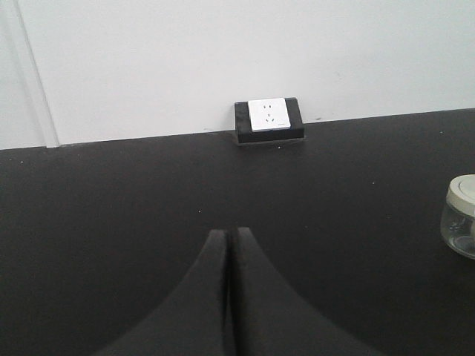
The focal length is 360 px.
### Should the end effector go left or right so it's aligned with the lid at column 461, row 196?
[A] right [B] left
A

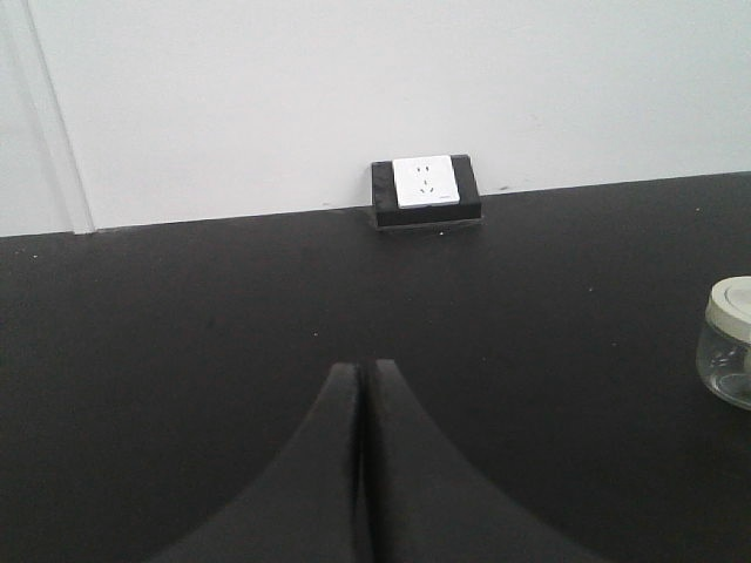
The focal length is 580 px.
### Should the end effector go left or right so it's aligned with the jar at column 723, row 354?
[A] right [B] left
A

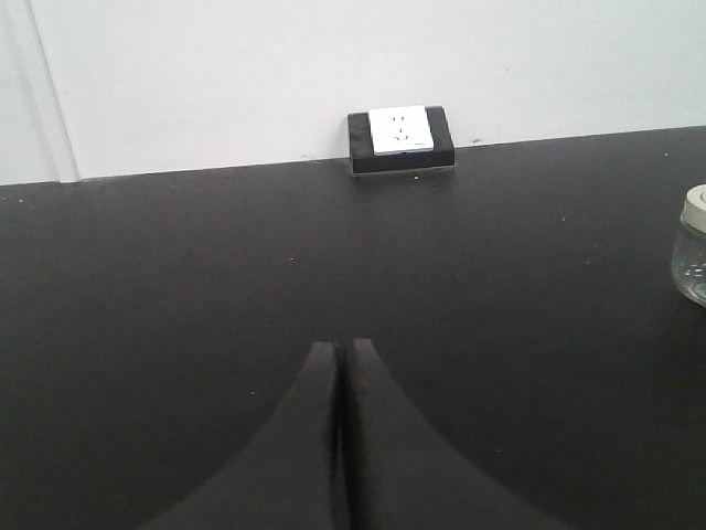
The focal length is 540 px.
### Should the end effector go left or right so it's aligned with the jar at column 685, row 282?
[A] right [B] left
A

